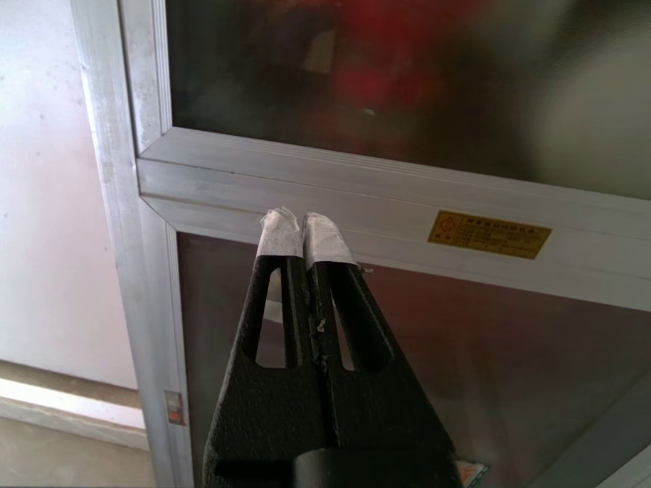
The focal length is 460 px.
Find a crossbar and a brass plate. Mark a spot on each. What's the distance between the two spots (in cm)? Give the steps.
Crossbar: pixel (409, 201), depth ≈ 40.9 cm
Brass plate: pixel (489, 235), depth ≈ 41.4 cm
Difference across the image ≈ 8.0 cm
Depth difference = 41.4 − 40.9 = 0.5 cm
Total distance = √(difference across the image² + depth difference²) = √(8.0² + 0.5²) = 8.0 cm
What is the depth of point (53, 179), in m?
0.727
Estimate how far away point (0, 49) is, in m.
0.600
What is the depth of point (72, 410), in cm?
116.8
